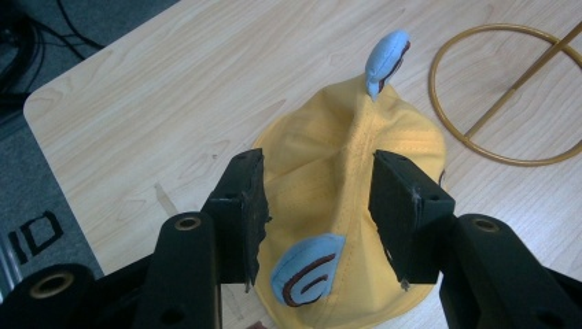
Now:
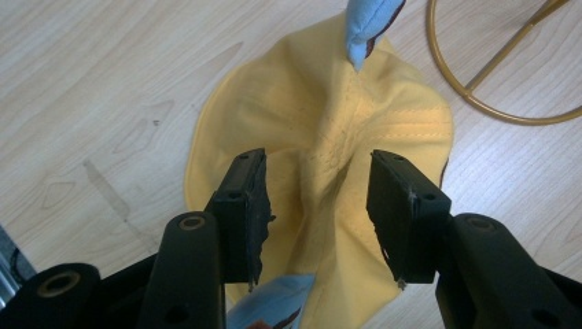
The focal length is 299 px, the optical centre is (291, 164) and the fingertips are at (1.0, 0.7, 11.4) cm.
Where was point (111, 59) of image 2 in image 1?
[186, 109]
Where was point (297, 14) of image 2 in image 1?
[327, 80]
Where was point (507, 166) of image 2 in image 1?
[507, 199]
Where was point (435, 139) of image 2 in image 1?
[432, 153]
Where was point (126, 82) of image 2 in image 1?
[195, 126]
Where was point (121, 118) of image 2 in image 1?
[188, 152]
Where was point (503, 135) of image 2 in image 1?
[500, 173]
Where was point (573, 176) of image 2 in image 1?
[569, 209]
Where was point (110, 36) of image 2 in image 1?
[187, 93]
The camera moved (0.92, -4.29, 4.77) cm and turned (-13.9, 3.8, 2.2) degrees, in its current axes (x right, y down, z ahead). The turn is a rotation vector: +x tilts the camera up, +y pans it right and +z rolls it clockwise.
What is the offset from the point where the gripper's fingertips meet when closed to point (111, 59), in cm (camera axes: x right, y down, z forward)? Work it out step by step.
Same point in image 1: (186, 109)
Lens distortion: small
Corrected for the turn = (186, 109) rotated by (13.9, -3.8, -2.2) degrees = (150, 31)
Shift in x = 150 - 111 = 39 px
Pixels from centre = 150 - 291 = -141 px
Depth = (focal length * move right - pixels from centre * move ahead) / shift = (299 * 0.92 - (-141) * 4.77) / 39 = (275.08 - (-672.57)) / 39 = 947.65 / 39 = 24.3 cm
Right of the camera: about -14.7 cm
Down from the camera: about -8.7 cm
From the fingertips = (right, down, depth) - fingertips = (-14.7, -8.7, 24.3) - (1.0, 0.7, 11.4) = (-15.7, -9.4, 12.9) cm
Is that point where the fingertips would close? no
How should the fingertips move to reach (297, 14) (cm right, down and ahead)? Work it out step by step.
Same point in image 1: (327, 80)
Lens distortion: small
Corrected for the turn = (327, 80) rotated by (13.9, -3.8, -2.2) degrees = (305, -6)
Shift in y = -6 - 14 = -20 px
Pixels from centre = -6 - 164 = -170 px
Depth = (focal length * move down - pixels from centre * move ahead) / shift = (299 * (-4.29) - (-170) * 4.77) / (-20) = (-1282.71 - (-810.9)) / (-20) = -471.81 / (-20) = 23.6 cm
Right of the camera: about 0.5 cm
Down from the camera: about -12.0 cm
From the fingertips = (right, down, depth) - fingertips = (0.5, -12.0, 23.6) - (1.0, 0.7, 11.4) = (-0.5, -12.7, 12.2) cm
Is that point where the fingertips would close? no
